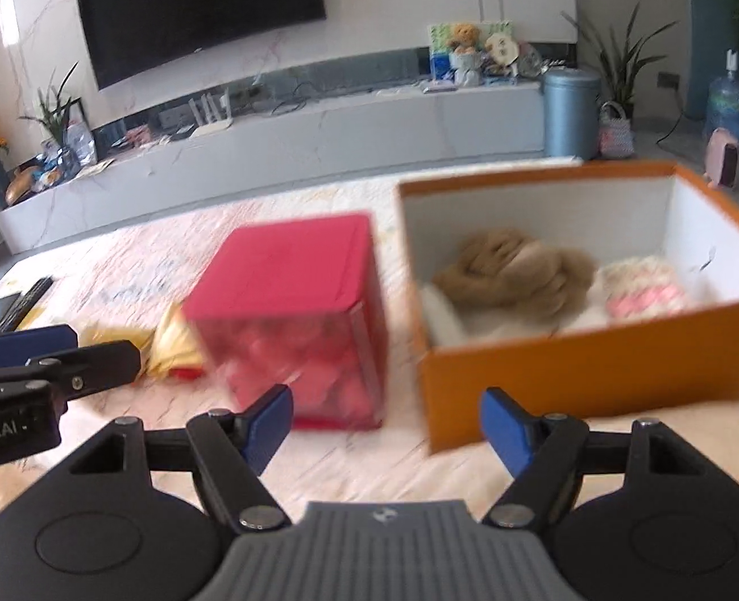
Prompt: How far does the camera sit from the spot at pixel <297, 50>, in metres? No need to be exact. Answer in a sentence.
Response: Relative to the camera, the spot at pixel <297, 50> sits at a depth of 1.68 m.

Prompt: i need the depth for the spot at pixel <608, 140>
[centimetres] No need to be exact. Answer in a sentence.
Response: From where the picture was taken, the spot at pixel <608, 140> is about 152 cm away.

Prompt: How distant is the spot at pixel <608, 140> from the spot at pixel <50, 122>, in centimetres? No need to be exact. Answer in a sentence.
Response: The segment joining the spot at pixel <50, 122> and the spot at pixel <608, 140> has a length of 273 cm.

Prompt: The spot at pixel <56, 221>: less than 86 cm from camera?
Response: No.

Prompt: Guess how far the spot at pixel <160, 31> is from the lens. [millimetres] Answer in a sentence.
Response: The z-distance from the camera to the spot at pixel <160, 31> is 1491 mm.

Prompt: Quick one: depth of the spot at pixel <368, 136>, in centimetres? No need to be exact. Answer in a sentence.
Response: The camera sees the spot at pixel <368, 136> at a depth of 170 cm.

